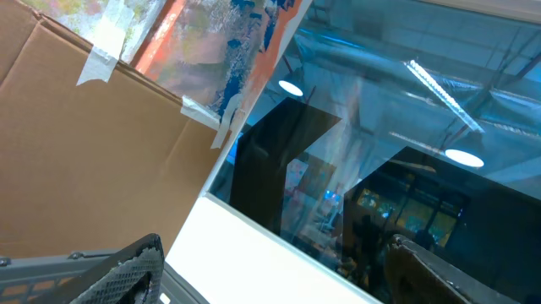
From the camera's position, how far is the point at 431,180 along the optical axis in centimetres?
75.6

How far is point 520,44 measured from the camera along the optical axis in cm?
74.0

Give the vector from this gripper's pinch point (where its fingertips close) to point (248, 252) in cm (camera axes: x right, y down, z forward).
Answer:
(-7.6, 28.5, 77.5)

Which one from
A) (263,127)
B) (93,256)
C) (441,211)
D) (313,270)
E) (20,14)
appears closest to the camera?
(20,14)

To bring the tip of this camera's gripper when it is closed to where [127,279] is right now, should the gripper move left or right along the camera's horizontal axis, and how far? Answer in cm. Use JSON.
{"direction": "left", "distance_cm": 3.9}

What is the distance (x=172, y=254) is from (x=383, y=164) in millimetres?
739

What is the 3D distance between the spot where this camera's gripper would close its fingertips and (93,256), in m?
0.52

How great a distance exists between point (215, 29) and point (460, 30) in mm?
702

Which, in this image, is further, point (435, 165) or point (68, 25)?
point (435, 165)

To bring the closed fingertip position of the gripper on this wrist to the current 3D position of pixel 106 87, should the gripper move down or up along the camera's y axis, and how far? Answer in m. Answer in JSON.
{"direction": "up", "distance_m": 0.156}

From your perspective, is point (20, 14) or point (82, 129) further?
point (82, 129)

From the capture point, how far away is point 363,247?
2.573 feet

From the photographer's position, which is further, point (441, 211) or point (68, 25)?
point (441, 211)

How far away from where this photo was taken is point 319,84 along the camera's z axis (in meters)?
0.92

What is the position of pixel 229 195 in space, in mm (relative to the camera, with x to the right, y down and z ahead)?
(-148, 148, 947)

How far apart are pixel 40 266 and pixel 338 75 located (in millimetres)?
858

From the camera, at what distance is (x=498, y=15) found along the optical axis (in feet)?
2.54

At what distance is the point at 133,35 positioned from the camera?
20.46 inches

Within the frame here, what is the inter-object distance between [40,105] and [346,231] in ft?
2.50

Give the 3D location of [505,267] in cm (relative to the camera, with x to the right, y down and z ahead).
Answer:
(57.8, 28.6, 67.5)

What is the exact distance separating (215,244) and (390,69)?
784 millimetres

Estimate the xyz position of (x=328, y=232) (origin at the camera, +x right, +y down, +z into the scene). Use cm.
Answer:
(16.8, 24.0, 82.2)

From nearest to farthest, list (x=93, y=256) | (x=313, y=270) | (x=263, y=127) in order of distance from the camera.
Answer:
1. (x=93, y=256)
2. (x=313, y=270)
3. (x=263, y=127)

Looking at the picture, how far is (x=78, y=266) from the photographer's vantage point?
1.496 feet

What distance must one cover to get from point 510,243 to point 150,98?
93.7 cm

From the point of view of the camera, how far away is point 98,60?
48.2 cm

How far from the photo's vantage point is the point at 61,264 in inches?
16.96
